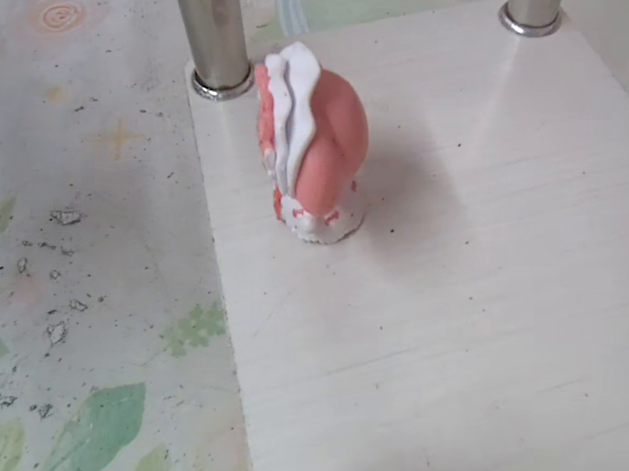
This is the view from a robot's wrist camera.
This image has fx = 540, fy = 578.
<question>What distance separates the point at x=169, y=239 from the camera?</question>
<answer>Approximately 29.9 cm.</answer>
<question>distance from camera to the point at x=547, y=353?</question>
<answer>Roughly 18.0 cm from the viewpoint.</answer>
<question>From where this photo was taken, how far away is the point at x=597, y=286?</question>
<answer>Maybe 19.4 cm.</answer>
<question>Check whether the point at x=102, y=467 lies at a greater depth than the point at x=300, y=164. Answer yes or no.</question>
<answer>Yes.</answer>
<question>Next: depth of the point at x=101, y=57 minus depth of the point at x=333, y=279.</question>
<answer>The gap is 19.1 cm.</answer>
